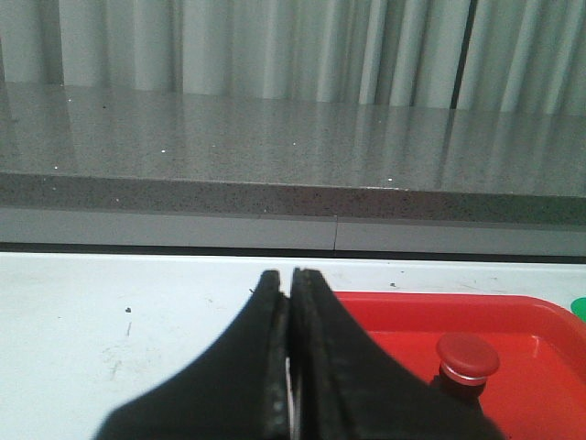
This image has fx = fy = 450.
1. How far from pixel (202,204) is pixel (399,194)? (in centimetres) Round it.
Around 23 cm, point to point.
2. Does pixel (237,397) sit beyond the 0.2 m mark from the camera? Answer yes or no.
no
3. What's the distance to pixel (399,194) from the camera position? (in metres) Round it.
Estimated at 0.53 m.
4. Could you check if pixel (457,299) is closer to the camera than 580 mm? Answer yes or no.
yes
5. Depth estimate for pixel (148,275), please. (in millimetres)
Its depth is about 498 mm.
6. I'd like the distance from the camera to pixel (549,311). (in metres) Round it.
0.43 m.
